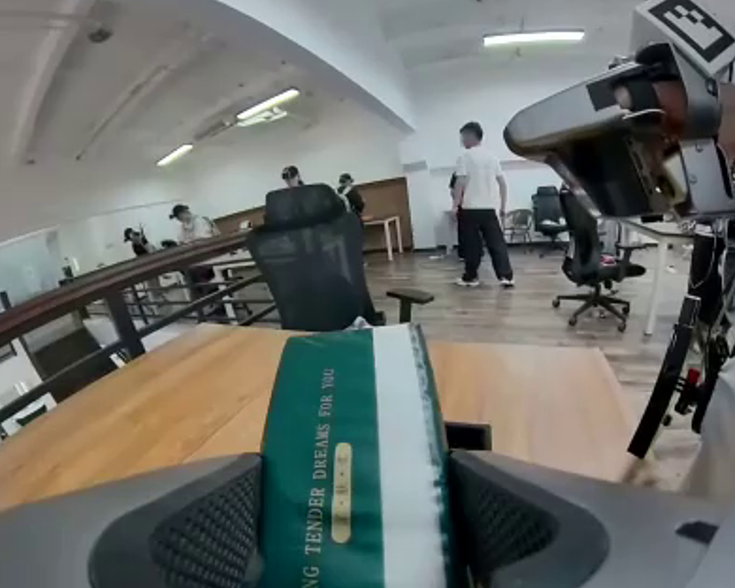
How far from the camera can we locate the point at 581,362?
391mm

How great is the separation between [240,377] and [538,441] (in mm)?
474

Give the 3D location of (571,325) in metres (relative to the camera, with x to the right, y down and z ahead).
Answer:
(1.638, 0.223, 2.011)

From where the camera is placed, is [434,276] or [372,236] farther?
[372,236]

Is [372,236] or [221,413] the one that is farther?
[372,236]

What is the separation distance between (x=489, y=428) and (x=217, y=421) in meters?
0.37

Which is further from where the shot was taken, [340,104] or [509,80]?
[340,104]

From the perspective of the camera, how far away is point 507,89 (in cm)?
379.4

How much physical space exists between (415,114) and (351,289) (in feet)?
14.49

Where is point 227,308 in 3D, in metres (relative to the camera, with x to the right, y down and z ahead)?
(-1.444, 0.131, 2.741)

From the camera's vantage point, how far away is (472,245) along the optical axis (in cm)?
312.0

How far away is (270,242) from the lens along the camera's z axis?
3.713ft

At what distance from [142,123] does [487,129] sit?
5.83 m

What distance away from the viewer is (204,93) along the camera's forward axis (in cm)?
369.1

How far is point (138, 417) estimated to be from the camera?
0.37 meters

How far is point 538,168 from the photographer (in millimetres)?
4047

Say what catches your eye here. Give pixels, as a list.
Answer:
- dark railing (17, 326)

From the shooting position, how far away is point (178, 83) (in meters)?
3.19
